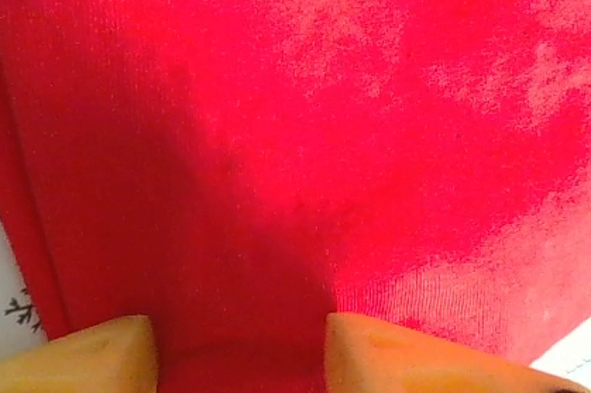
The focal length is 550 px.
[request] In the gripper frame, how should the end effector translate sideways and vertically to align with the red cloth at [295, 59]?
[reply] 0.9 cm to the right, 4.3 cm up.
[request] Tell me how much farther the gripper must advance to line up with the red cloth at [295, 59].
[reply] 1.9 cm.
